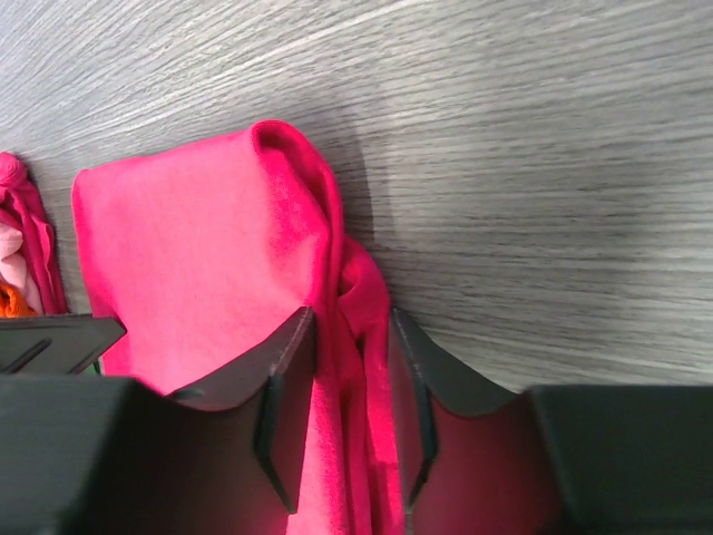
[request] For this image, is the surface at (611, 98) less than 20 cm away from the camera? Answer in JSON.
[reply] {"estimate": true}
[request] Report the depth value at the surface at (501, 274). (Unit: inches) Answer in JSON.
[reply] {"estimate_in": 4.9}
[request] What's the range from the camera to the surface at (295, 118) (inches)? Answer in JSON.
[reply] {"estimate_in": 6.1}
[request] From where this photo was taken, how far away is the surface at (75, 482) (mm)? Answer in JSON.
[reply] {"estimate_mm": 30}
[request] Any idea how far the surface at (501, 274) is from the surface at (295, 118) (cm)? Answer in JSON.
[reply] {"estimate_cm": 9.0}
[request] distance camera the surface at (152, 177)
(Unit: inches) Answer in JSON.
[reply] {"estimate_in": 7.2}
